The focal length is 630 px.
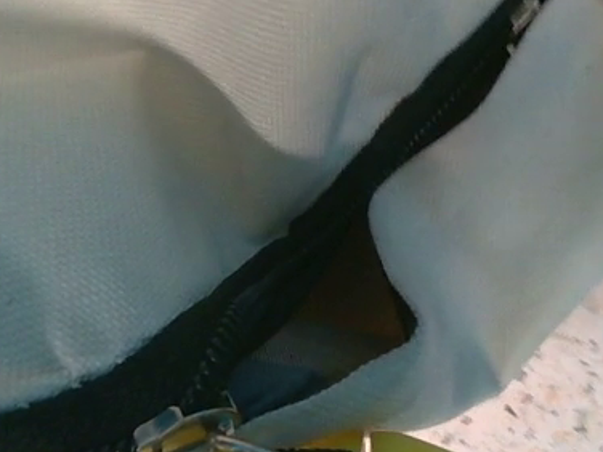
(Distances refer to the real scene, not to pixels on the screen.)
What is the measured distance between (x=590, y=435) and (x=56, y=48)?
0.160 metres

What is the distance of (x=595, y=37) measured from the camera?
0.431ft

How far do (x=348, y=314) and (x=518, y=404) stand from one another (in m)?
0.058

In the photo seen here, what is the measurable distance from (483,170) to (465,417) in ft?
0.225

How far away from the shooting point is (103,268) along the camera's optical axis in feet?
0.414

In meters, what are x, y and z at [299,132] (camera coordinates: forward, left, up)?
(0.134, 0.000, 0.020)

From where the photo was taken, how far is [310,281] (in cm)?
13.7

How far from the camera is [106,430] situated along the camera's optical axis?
11.1 centimetres

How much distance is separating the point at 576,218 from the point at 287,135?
6.6cm

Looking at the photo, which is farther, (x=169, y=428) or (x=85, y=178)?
(x=85, y=178)

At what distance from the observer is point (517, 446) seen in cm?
16.2

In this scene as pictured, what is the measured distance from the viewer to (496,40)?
13.3 centimetres

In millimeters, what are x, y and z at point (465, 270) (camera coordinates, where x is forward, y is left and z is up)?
(130, -35, -9)

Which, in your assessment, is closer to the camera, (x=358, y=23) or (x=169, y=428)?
(x=169, y=428)

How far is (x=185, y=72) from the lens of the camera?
13.1 centimetres

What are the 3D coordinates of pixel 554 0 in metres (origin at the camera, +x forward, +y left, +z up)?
(0.131, -0.054, 0.049)

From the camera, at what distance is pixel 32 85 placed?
0.134 metres

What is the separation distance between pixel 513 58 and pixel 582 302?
0.066 metres

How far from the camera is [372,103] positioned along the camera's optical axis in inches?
5.31

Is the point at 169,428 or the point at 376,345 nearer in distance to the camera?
the point at 169,428

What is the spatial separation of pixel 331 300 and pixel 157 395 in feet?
0.143
